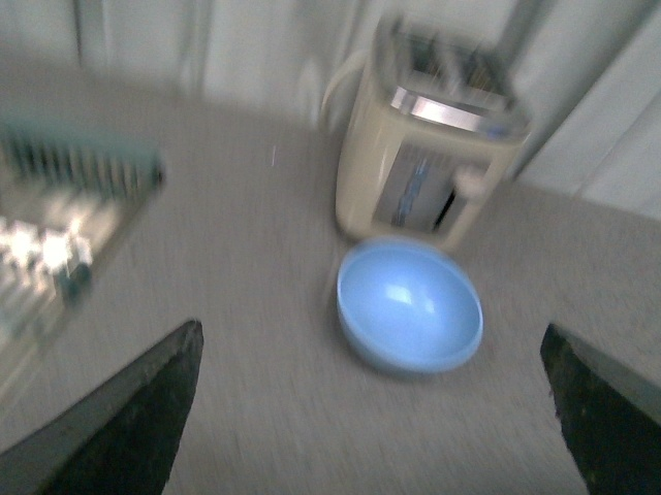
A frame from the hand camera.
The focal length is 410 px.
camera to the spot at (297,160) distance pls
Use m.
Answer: Its depth is about 0.586 m.
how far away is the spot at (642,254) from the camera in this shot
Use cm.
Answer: Around 58.7 cm.
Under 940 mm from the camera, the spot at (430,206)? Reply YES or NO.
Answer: YES.
